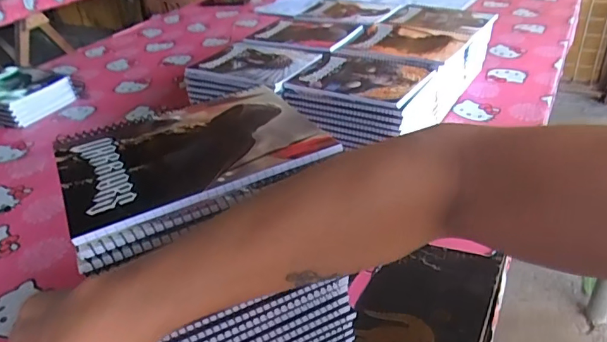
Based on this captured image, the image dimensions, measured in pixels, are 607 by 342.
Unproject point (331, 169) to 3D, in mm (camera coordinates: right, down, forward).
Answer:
(17, -1, 286)

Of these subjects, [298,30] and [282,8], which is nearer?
[298,30]

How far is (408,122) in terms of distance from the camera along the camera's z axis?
34.27 inches

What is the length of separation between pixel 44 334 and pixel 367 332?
32.9 cm

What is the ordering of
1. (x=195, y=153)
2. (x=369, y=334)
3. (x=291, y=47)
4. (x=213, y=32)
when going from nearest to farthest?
(x=195, y=153), (x=369, y=334), (x=291, y=47), (x=213, y=32)

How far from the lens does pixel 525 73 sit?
3.508 ft

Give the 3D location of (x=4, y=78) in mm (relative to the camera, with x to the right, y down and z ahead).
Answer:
(-674, -208, 1076)

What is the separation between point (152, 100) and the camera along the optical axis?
3.567 feet

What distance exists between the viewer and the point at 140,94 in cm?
111.8

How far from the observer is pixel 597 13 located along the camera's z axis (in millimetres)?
1820

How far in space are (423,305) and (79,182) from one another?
371 mm

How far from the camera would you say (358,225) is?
269mm

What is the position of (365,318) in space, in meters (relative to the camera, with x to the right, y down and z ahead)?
(0.067, 0.161, 0.520)

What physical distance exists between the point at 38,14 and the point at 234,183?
2.521 meters

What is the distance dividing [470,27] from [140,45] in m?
0.942

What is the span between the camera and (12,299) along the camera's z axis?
23.24 inches

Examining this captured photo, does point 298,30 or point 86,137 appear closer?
point 86,137

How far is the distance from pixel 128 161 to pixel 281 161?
0.404 feet

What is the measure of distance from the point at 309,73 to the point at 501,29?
733 mm

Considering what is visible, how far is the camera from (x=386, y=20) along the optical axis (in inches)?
41.02

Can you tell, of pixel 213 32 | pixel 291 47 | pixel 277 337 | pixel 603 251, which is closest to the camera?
pixel 603 251

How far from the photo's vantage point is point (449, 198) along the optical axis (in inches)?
10.56

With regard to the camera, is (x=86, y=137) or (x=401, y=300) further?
(x=401, y=300)
